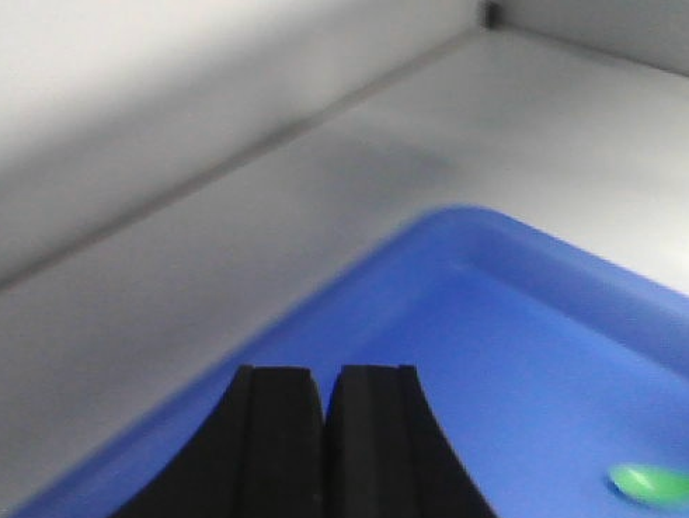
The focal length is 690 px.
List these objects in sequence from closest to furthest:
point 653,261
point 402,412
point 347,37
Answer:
1. point 402,412
2. point 653,261
3. point 347,37

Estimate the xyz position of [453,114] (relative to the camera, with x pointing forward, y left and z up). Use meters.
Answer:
(0.584, -0.092, 0.122)

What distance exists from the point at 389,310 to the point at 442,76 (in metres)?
0.329

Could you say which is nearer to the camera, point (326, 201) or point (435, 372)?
point (435, 372)

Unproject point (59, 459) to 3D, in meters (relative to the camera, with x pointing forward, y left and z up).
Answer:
(0.339, 0.138, -0.097)

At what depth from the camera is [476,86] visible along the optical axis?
62.2 centimetres

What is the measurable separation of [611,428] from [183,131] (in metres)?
0.336

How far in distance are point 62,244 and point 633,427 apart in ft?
1.183

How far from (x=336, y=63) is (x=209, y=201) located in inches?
6.41

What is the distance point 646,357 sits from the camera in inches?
13.76

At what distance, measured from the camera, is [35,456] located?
13.47 inches

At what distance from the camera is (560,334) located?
37.3 centimetres

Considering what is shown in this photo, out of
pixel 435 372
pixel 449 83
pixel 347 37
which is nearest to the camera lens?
pixel 435 372

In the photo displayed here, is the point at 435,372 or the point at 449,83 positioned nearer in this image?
the point at 435,372

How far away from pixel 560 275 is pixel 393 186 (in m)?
0.167

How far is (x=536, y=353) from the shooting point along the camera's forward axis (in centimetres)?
36.5

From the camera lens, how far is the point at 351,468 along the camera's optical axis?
0.085 meters

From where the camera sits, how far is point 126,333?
0.407 m

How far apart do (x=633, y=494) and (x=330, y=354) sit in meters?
0.153

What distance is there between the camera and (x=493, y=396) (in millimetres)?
346

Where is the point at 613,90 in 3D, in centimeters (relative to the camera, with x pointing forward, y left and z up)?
(59.6, -23.0, 14.4)

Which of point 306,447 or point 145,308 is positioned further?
point 145,308

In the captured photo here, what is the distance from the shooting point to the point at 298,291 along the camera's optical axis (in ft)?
1.378
